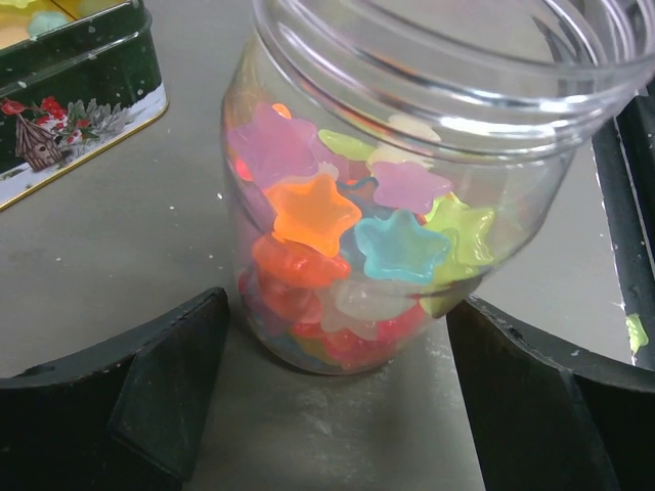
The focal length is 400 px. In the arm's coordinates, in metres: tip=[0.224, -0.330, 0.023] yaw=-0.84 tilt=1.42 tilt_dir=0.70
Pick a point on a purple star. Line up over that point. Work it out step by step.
Purple star: pixel (260, 142)
Where the gripper would land: (330, 311)
Offset right in the picture ~ -0.027 m
Offset up in the picture ~ 0.008 m
Picture right, in the arm's axes = (cos(yaw), sin(yaw)) = (cos(-0.84), sin(-0.84)) = (0.667, -0.745)
Picture up, in the arm's axes = (-sin(yaw), cos(yaw)) = (0.745, 0.667)
Move = offset right * picture right + offset up * picture up = -0.027 * (0.667, -0.745) + 0.008 * (0.745, 0.667) = (-0.012, 0.025) m
Goal = tip + move = (0.224, -0.330) + (-0.012, 0.025) = (0.212, -0.305) m
Distance to move = sqrt((-0.012)**2 + 0.025**2) = 0.028 m
Already lined up (within 0.02 m)? 0.028 >= 0.02, so no
